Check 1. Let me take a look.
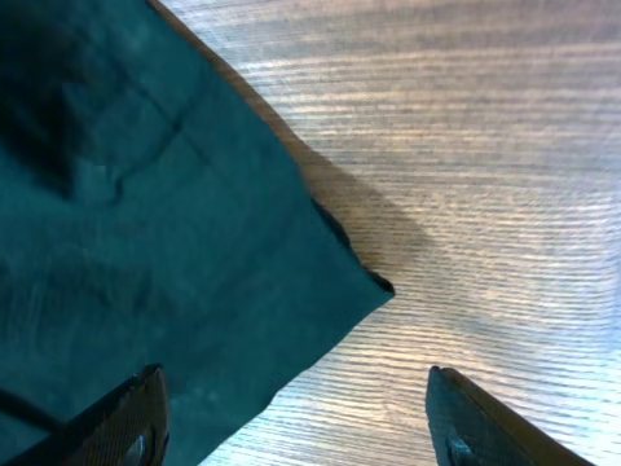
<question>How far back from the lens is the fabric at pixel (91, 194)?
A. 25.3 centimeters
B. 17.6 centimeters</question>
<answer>B. 17.6 centimeters</answer>
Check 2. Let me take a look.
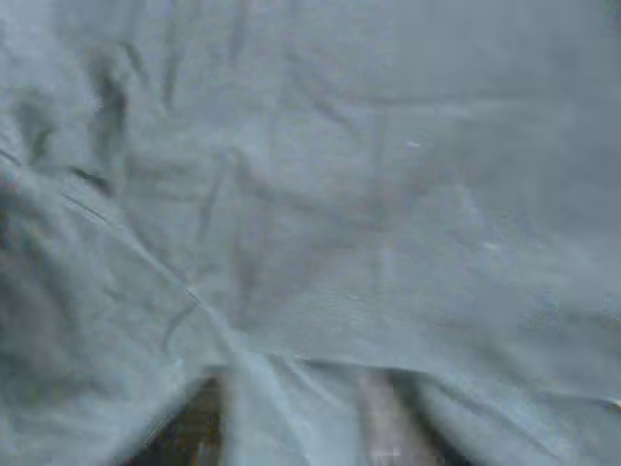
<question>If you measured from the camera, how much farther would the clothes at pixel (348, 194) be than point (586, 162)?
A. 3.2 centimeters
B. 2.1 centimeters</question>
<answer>A. 3.2 centimeters</answer>
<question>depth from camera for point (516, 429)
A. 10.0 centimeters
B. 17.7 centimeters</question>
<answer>B. 17.7 centimeters</answer>
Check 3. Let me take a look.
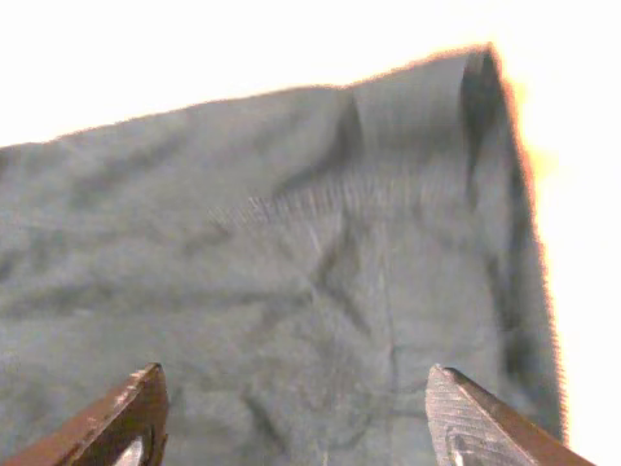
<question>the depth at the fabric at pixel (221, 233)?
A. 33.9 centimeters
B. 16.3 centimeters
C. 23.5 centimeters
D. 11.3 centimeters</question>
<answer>C. 23.5 centimeters</answer>
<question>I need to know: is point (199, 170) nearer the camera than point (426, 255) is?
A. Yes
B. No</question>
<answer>B. No</answer>
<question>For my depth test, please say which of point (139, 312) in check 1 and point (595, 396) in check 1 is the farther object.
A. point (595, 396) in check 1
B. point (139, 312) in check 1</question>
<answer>B. point (139, 312) in check 1</answer>
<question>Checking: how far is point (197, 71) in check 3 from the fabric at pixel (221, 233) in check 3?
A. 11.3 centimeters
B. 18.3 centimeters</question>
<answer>A. 11.3 centimeters</answer>
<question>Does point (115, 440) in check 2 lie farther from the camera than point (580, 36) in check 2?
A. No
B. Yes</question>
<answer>B. Yes</answer>
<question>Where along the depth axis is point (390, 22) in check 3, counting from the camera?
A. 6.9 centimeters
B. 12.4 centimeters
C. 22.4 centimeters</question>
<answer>C. 22.4 centimeters</answer>
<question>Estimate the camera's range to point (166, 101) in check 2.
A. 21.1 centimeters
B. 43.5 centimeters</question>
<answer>A. 21.1 centimeters</answer>
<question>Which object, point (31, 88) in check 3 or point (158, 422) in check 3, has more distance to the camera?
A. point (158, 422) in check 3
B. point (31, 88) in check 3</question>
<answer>B. point (31, 88) in check 3</answer>
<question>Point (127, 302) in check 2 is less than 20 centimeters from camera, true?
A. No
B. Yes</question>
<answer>A. No</answer>
